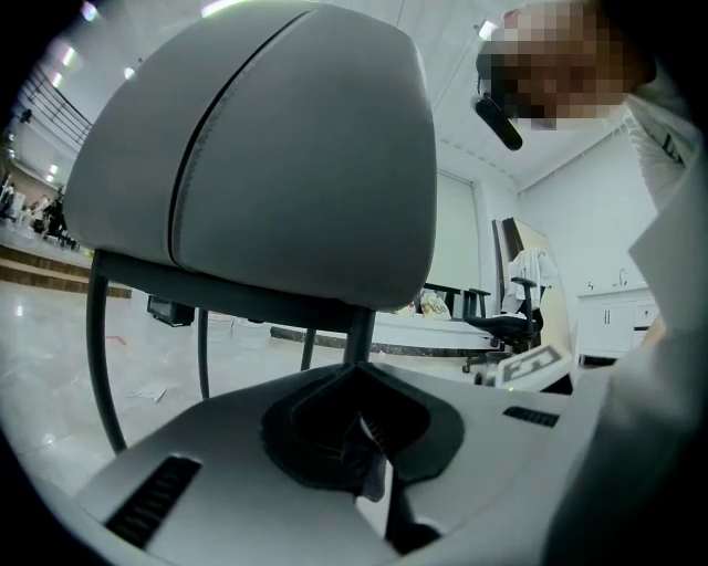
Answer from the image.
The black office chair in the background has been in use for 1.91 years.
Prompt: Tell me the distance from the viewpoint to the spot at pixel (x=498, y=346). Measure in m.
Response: 1.22 m.

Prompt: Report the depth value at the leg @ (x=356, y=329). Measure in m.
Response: 0.18 m.

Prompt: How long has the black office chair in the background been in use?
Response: 1.91 years

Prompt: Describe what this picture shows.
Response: A fisheye view of a bright indoor space with a grey padded chair up close, a person with a blurred face at the upper right, and a black office chair with a white garment over it in the background.

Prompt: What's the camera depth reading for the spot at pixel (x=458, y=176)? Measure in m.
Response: 2.20 m.

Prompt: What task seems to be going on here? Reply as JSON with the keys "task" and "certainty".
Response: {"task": "unclear; possibly handling or moving a chair", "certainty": "low"}

